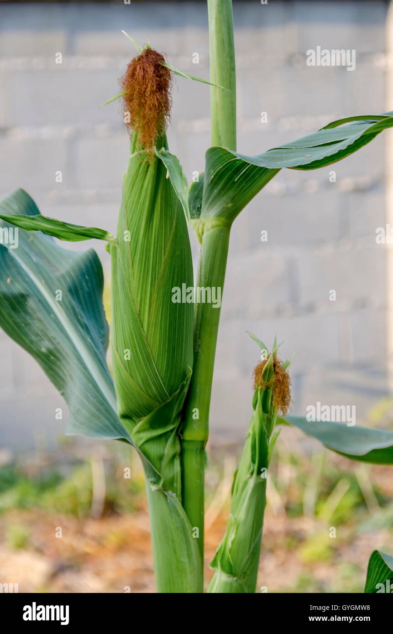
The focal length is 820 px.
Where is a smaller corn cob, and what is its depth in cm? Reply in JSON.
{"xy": [251, 482], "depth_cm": 60.4}
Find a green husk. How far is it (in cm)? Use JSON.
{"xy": [155, 354], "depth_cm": 56.0}
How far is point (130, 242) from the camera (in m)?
0.554
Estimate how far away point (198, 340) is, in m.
0.588
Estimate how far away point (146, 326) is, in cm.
56.1
